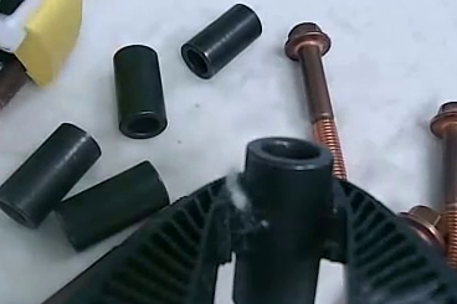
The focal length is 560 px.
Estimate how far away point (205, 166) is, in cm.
21.2
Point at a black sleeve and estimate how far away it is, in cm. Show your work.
Location: (285, 237)
Opposite edges: (232, 228), (330, 231)
Size in the image = √((330 - 232)² + (231 - 228)²) = 98 px
Real size ≈ 2.2 cm
Distance = focal length × real size / size in the image = 560 × 2.2 / 98 = 12.6 cm
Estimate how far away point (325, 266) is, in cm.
19.9
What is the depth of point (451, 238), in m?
0.202
